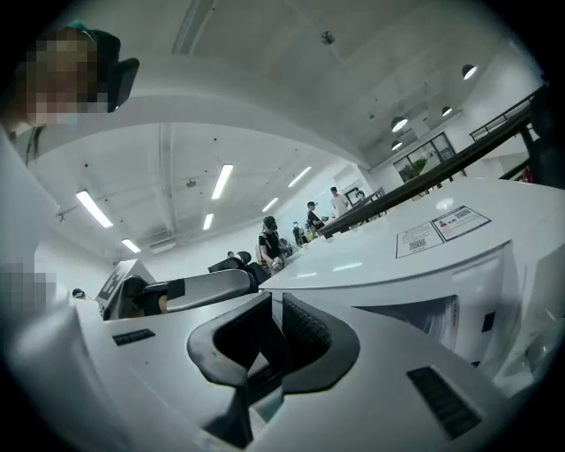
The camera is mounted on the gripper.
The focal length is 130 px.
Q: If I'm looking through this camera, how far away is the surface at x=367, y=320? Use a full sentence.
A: The picture puts the surface at x=367, y=320 at a depth of 5.7cm.
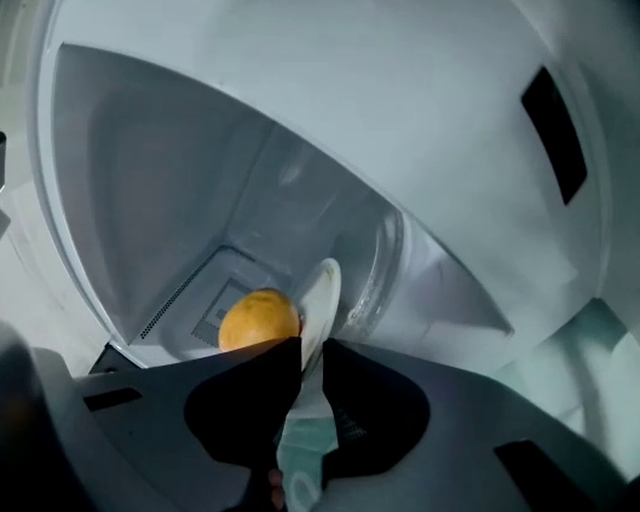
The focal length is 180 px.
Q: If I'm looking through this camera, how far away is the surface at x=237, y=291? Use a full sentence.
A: The picture puts the surface at x=237, y=291 at a depth of 33.9cm.
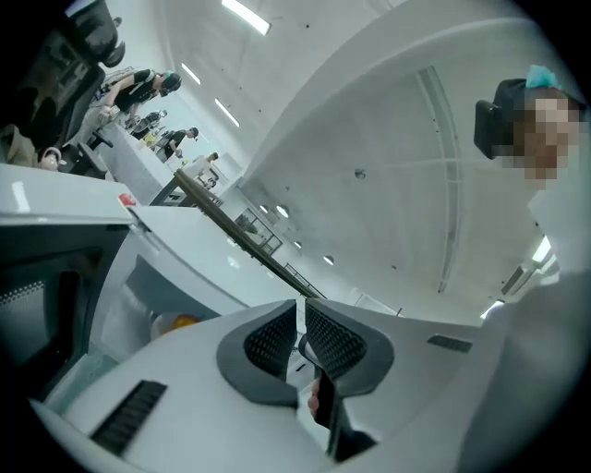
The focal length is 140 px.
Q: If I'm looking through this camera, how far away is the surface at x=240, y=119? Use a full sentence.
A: The picture puts the surface at x=240, y=119 at a depth of 314.5cm.
